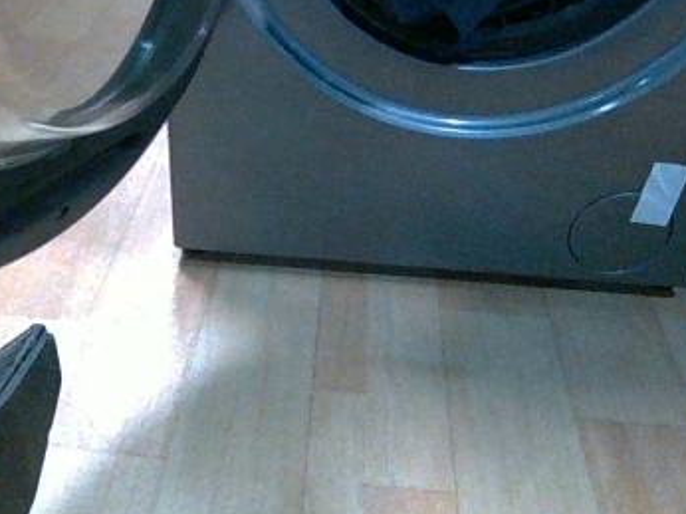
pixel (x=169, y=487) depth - 72cm
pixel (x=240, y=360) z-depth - 84cm
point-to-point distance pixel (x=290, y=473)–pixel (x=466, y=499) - 16cm
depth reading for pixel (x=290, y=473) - 74cm
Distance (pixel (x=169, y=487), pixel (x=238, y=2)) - 46cm
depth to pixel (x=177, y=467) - 73cm
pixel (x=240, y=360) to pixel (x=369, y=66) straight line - 34cm
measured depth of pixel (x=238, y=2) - 75cm
